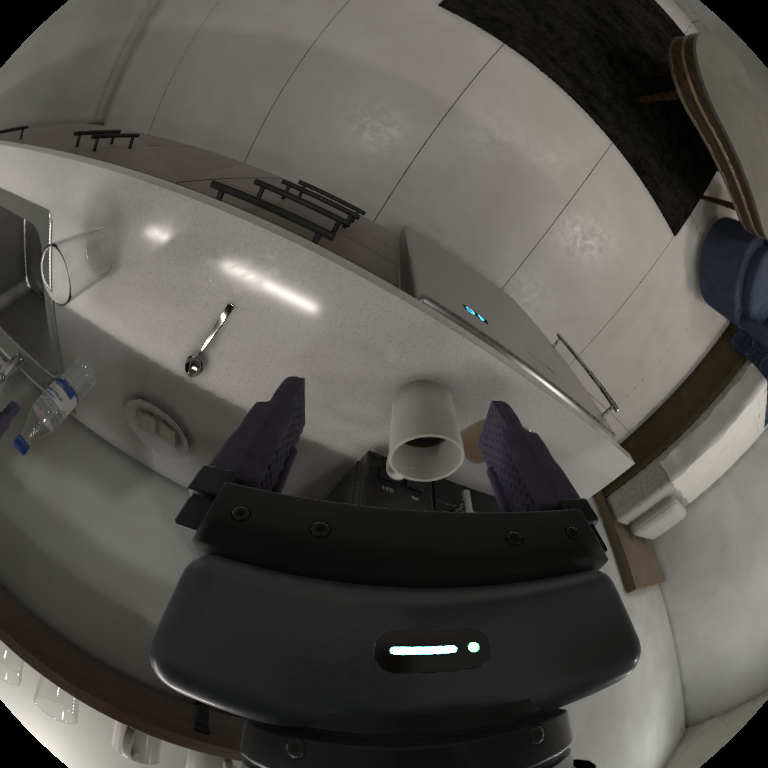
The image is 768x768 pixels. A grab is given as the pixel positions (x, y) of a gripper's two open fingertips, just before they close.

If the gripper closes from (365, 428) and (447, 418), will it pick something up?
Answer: No

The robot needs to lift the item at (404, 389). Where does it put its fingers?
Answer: [[385, 442], [465, 435]]

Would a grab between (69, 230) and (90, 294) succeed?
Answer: Yes

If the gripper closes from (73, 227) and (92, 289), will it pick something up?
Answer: Yes

